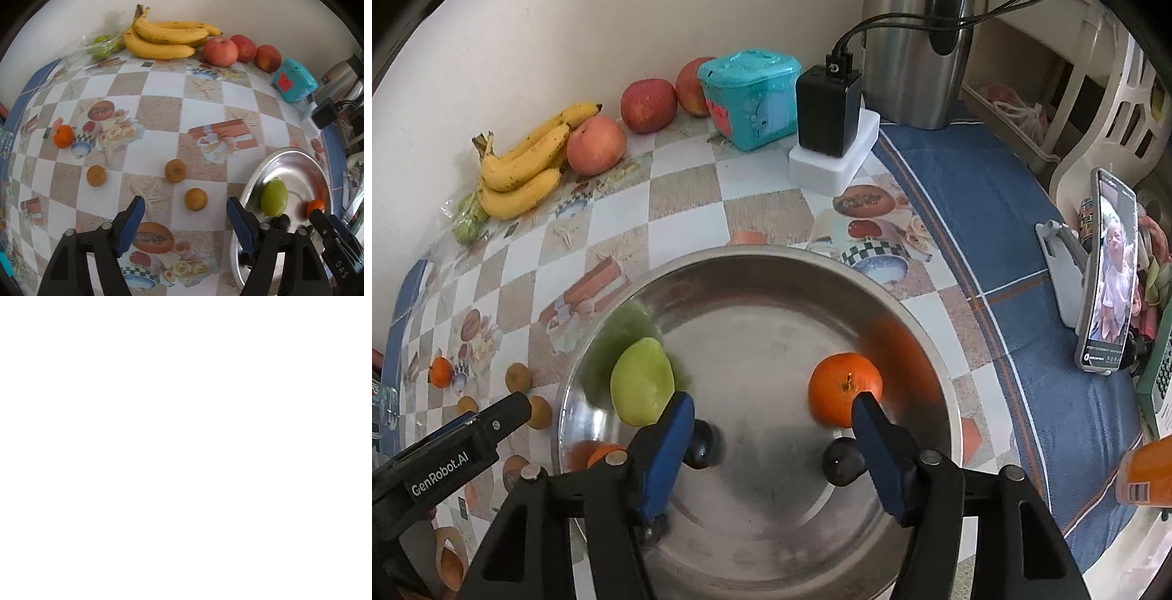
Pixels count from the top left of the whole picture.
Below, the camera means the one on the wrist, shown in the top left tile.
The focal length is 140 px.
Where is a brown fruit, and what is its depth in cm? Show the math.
Location: (196, 199)
Opposite edges: (184, 200), (208, 200)
Size in pixels = 208 − 184 = 24 px
Physical size ≈ 2.5 cm
Depth = focal length × physical size ÷ size in pixels = 140 × 2.5 ÷ 24 = 14.6 cm
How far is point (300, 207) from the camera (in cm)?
16.9
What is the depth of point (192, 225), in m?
0.154
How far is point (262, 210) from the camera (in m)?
0.147
